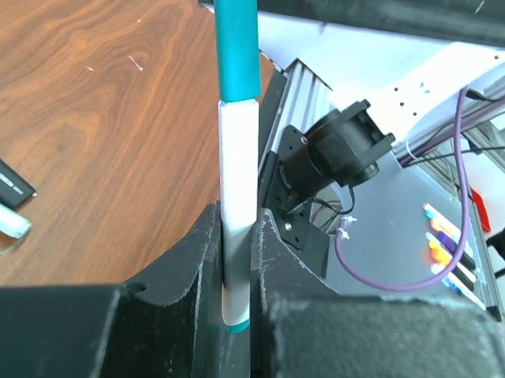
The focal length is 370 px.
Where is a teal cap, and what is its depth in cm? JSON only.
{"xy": [236, 5], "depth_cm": 9.7}
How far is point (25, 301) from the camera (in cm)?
3.3
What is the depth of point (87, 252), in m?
0.307
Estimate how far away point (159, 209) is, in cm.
37.2
